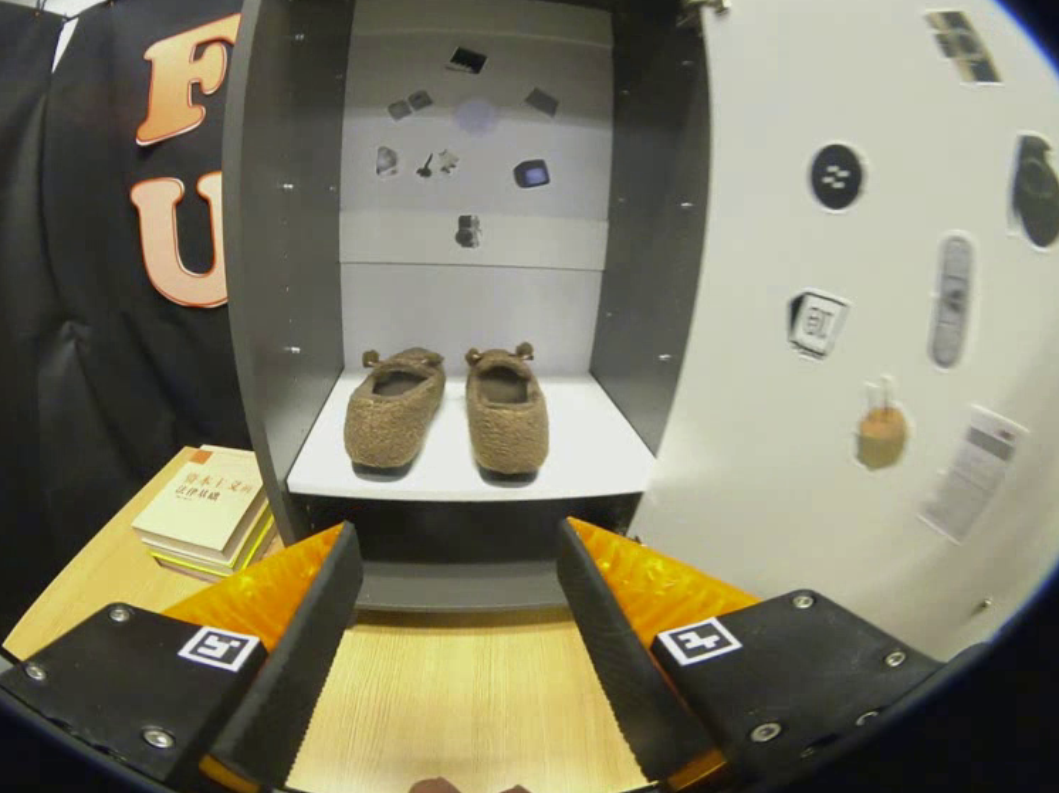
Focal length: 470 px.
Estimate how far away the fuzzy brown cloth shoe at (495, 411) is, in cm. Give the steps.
Actual size ≈ 6.8 cm
Edge pixels: (467, 415), (546, 406)
Size in the image = √((546 - 467)² + (415 - 406)²) = 80 px
Depth = focal length × actual size / size in the image = 470 × 6.8 / 80 = 40.0 cm
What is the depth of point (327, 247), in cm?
51.0
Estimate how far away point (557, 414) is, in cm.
51.5
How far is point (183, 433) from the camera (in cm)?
89.7
